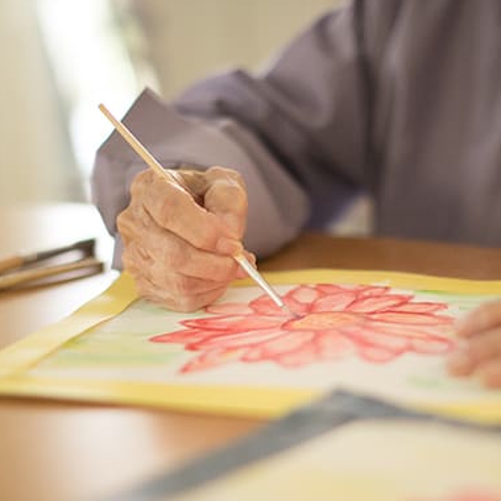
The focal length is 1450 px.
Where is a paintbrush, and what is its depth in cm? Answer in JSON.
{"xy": [174, 181], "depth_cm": 99.9}
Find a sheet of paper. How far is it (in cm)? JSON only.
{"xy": [277, 350], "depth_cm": 86.5}
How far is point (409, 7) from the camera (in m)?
1.315
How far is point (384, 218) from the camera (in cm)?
139.8
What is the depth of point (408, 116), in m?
1.329
